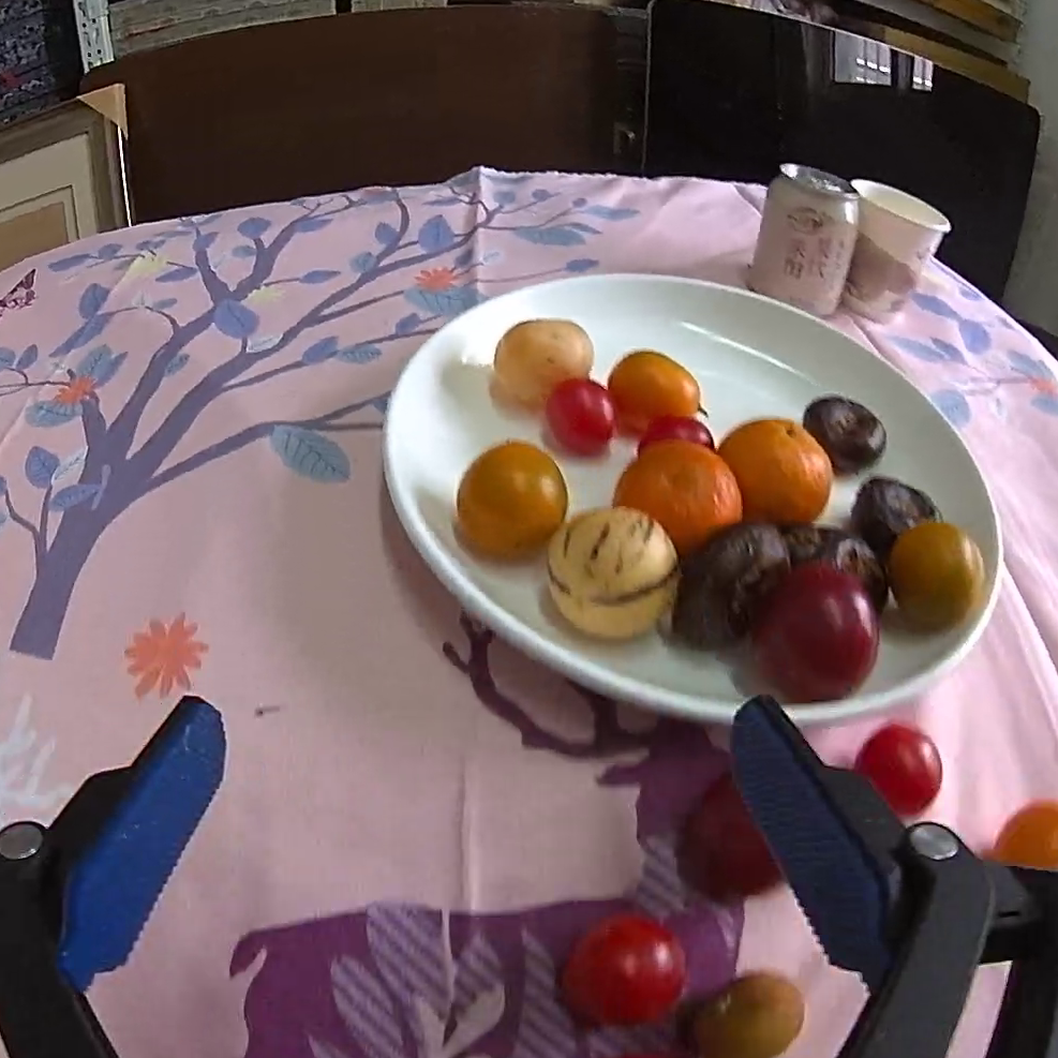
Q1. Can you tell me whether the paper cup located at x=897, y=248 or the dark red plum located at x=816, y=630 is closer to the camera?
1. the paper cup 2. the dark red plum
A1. 2

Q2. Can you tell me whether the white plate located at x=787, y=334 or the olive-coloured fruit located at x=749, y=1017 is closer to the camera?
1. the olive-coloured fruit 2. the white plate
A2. 1

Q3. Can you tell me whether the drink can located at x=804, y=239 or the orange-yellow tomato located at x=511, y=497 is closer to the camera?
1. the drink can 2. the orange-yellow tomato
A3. 2

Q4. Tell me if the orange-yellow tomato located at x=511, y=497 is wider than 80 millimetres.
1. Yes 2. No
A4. 2

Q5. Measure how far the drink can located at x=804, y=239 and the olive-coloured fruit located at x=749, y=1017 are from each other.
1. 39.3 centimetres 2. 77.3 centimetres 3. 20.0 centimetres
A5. 1

